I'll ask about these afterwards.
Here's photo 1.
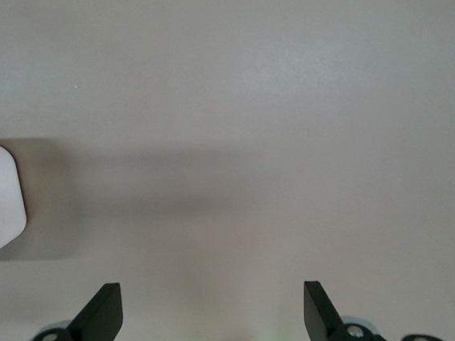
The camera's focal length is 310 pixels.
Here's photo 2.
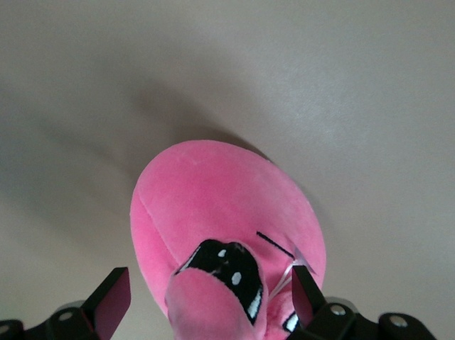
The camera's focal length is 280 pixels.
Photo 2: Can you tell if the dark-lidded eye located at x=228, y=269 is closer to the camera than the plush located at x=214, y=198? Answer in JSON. {"estimate": true}
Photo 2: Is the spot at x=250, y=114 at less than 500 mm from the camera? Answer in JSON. {"estimate": true}
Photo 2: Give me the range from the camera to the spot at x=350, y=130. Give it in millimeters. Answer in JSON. {"estimate_mm": 269}
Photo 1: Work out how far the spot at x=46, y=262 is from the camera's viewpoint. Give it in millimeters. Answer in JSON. {"estimate_mm": 658}
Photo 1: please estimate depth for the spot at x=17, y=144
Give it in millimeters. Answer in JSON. {"estimate_mm": 607}
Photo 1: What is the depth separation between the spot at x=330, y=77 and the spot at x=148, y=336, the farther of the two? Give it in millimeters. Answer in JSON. {"estimate_mm": 135}
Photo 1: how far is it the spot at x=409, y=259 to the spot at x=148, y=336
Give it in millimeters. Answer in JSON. {"estimate_mm": 586}
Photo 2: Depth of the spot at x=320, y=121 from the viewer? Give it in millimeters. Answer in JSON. {"estimate_mm": 268}
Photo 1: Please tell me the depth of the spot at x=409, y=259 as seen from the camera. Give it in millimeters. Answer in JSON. {"estimate_mm": 613}
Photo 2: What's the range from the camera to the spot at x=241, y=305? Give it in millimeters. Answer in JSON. {"estimate_mm": 124}
